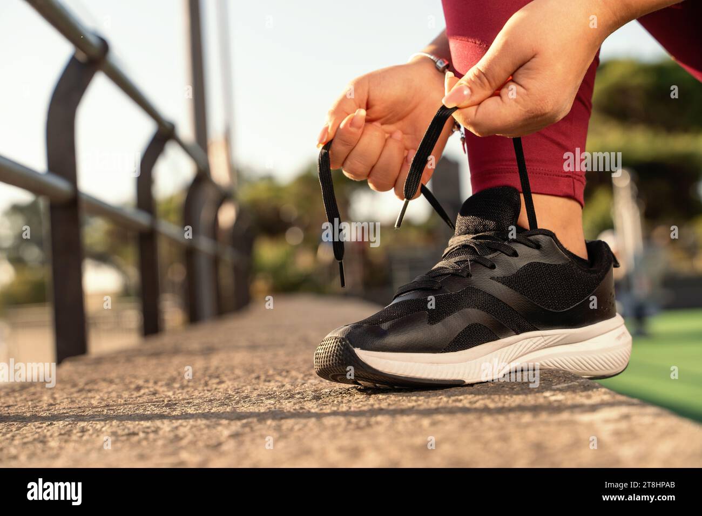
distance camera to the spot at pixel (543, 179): 89.8 centimeters
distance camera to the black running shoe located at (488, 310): 83.9 centimeters
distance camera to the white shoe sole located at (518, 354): 84.7 centimeters
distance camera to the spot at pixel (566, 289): 87.6 centimeters
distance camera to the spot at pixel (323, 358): 80.3 centimeters
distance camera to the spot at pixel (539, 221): 89.3 centimeters
